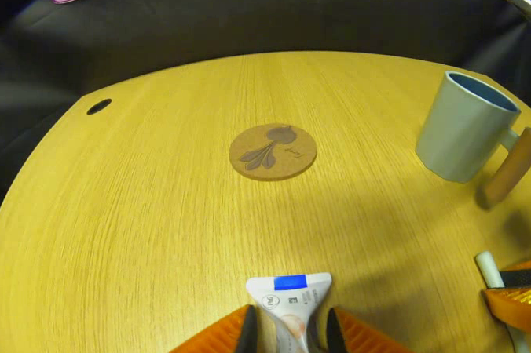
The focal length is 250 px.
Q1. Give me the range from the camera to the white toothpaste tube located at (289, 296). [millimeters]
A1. That's 144 millimeters.

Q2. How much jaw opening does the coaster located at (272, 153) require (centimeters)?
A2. It's about 8.6 centimeters across.

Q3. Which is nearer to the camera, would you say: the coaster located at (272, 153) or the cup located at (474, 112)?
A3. The cup is in front.

